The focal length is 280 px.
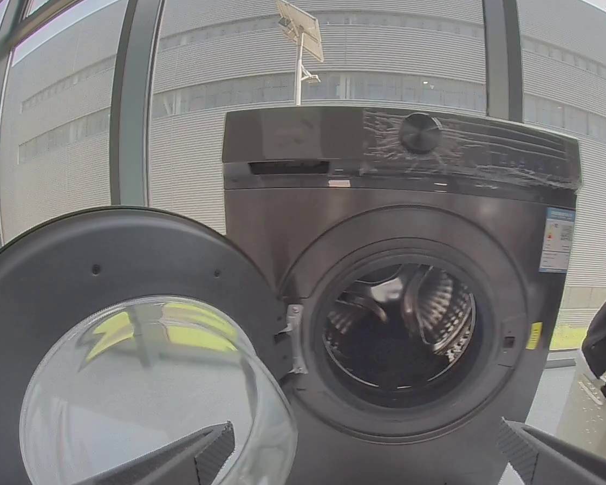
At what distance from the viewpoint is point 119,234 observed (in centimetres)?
23.5

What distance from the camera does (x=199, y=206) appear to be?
1176 mm

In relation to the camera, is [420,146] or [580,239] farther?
[580,239]

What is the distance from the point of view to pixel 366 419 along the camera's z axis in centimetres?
45.8

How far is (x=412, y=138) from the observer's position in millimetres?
366

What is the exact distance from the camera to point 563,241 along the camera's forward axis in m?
0.34

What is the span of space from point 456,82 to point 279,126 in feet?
3.01

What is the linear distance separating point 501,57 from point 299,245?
104.4 cm

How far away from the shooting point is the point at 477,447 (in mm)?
420

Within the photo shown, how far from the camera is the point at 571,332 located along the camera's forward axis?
0.91m

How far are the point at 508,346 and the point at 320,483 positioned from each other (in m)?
0.51

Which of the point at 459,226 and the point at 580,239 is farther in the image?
the point at 580,239

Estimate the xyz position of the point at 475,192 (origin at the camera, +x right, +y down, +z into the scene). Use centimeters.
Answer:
(25.0, -8.2, 36.6)

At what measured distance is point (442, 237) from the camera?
0.39 metres

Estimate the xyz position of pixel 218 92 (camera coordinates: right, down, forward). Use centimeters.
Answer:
(-36.1, -61.5, 111.4)

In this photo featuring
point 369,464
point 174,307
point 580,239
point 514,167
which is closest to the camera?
point 174,307

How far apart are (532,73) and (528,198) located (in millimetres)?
926

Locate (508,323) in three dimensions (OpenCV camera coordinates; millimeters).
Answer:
(351, 133, 387)

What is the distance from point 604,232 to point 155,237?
1554mm

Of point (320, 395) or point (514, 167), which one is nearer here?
point (514, 167)

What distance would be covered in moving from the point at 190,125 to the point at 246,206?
0.92 m

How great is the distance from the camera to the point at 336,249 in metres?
0.43

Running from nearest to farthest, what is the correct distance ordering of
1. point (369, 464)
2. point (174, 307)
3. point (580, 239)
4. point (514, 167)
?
point (174, 307) → point (514, 167) → point (369, 464) → point (580, 239)
